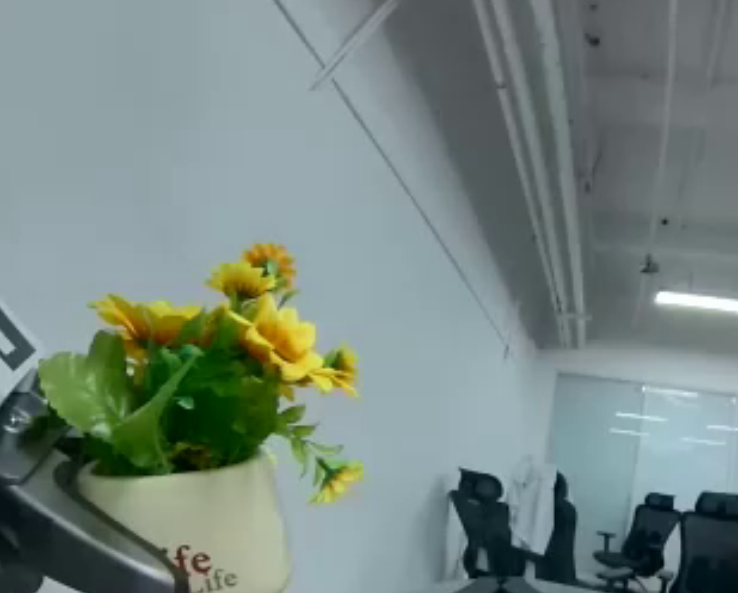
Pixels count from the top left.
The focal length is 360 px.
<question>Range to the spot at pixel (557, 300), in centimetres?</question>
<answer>Approx. 318 cm</answer>
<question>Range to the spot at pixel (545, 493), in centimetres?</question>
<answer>Approx. 135 cm</answer>
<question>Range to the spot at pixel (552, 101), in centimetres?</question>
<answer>Approx. 156 cm</answer>
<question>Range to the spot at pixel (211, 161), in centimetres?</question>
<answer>Approx. 98 cm</answer>
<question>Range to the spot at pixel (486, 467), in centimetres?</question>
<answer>Approx. 264 cm</answer>
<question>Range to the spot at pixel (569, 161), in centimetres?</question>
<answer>Approx. 187 cm</answer>
